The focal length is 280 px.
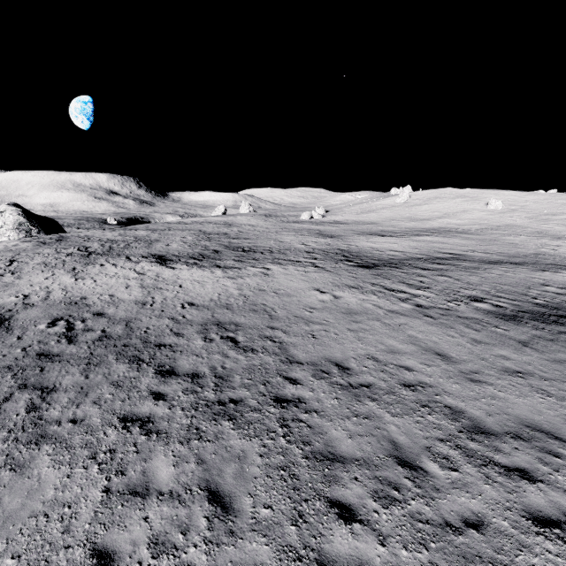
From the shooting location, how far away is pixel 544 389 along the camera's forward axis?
29.4 feet

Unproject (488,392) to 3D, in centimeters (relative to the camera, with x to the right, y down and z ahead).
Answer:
(639, 339, 879)

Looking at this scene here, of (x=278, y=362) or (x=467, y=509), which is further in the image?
(x=278, y=362)

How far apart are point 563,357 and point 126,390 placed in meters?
15.7

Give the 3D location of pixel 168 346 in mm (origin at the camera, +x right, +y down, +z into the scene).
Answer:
(-4581, 2529, 11320)

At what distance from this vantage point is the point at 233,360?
10367 millimetres

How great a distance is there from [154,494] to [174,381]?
3.78 meters

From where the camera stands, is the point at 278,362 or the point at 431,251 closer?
the point at 278,362

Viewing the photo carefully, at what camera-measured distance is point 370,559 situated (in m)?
4.62

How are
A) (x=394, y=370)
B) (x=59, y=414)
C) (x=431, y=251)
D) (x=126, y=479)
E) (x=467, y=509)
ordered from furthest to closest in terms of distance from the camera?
(x=431, y=251)
(x=394, y=370)
(x=59, y=414)
(x=126, y=479)
(x=467, y=509)

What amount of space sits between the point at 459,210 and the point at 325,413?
74.2m

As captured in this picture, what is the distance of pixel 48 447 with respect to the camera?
6.61 m

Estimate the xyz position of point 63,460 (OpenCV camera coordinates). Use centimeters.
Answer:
(-489, 395, 630)

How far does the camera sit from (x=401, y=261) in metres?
28.8

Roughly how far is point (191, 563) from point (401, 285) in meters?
19.2

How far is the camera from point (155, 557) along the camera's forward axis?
15.1 ft

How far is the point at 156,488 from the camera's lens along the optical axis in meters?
5.71

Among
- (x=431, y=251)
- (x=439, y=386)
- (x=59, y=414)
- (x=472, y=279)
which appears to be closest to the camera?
(x=59, y=414)

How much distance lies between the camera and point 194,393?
28.0ft

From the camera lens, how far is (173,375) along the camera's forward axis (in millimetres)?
9422

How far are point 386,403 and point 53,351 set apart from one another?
12068mm

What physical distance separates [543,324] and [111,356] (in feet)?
63.9
